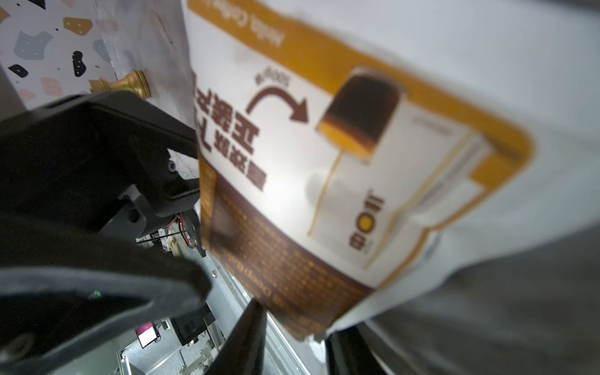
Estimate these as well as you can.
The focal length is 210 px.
Give the depth of pixel (468, 331) relative to the camera. Tell me briefly. Roughly 53 mm from the viewpoint.
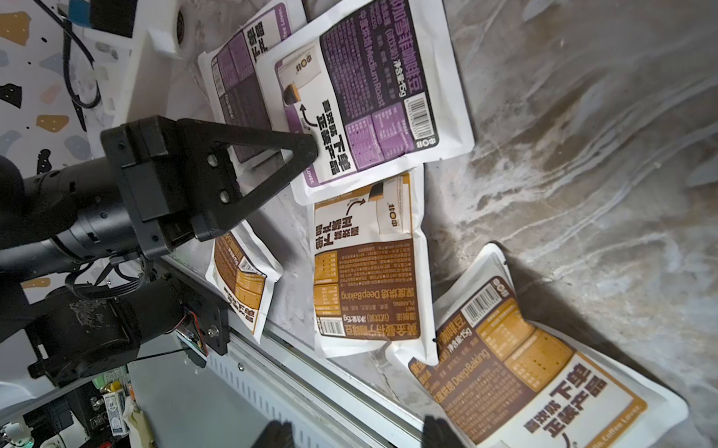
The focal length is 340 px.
Give the depth of pixel (591, 149) relative to the camera. Tell me briefly. Roughly 154 mm from the viewpoint.
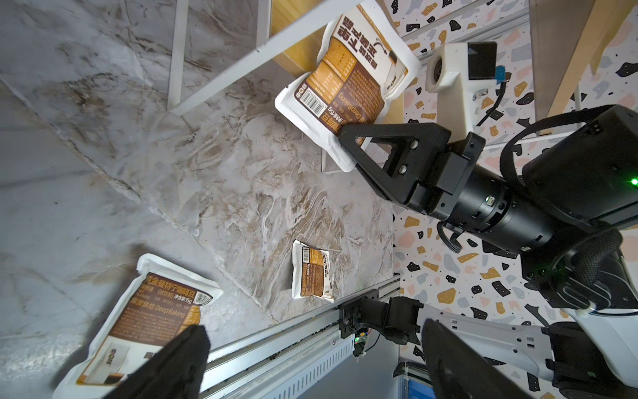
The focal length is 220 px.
Give the depth of pixel (474, 226) relative to the camera. Tell me briefly. Roughly 197 mm from the viewpoint.
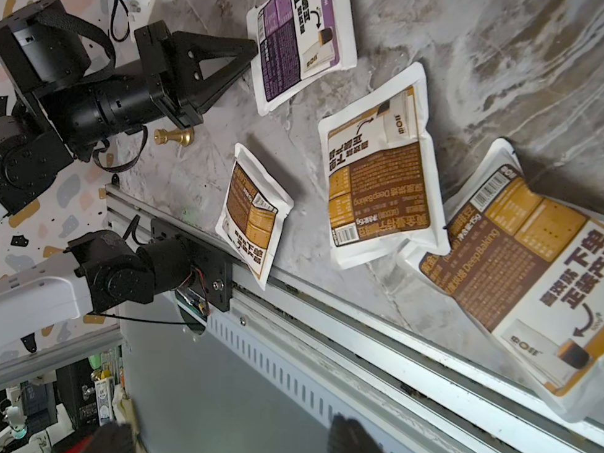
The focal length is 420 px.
Give the depth of pixel (380, 10) relative to the camera. Tell me briefly. Roughly 303 mm from the viewpoint.
